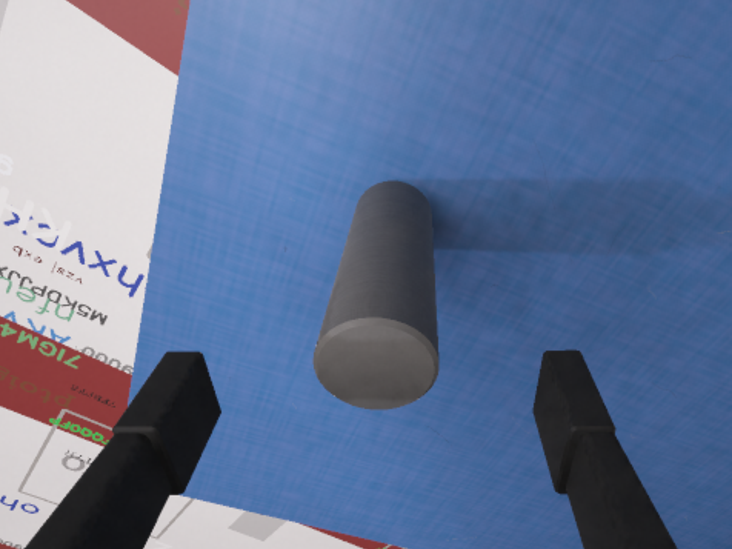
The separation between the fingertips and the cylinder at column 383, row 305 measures 1.8 cm.
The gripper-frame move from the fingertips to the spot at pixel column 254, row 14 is 4.3 cm left, 7.3 cm up and 8.7 cm forward.
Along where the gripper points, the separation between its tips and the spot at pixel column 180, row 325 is 9.0 cm.
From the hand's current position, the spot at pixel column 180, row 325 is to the left.
